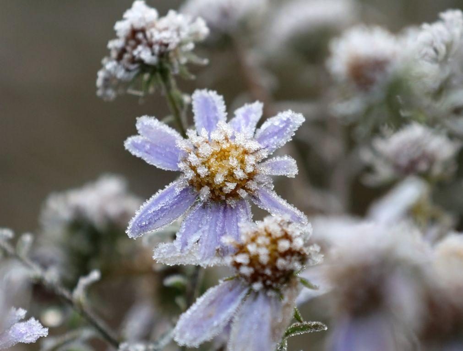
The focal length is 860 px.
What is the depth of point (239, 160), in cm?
13.1
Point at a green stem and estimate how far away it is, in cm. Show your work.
Pixel: (172, 98)
Edges: (163, 67), (184, 136)
Size in pixels = sqrt((184 - 163)^2 + (136 - 67)^2) = 72 px
True size ≈ 1.2 cm
Distance = focal length * true size / size in pixels = 860 * 1.2 / 72 = 14.3 cm
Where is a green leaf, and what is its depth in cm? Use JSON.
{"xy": [304, 328], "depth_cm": 11.8}
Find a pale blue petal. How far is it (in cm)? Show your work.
Pixel: (162, 209)
Edges: (127, 233), (192, 188)
Size in pixels = sqrt((192 - 127)^2 + (233 - 188)^2) = 79 px
True size ≈ 1.2 cm
Distance = focal length * true size / size in pixels = 860 * 1.2 / 79 = 13.1 cm
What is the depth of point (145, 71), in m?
0.140
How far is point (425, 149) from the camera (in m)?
0.173
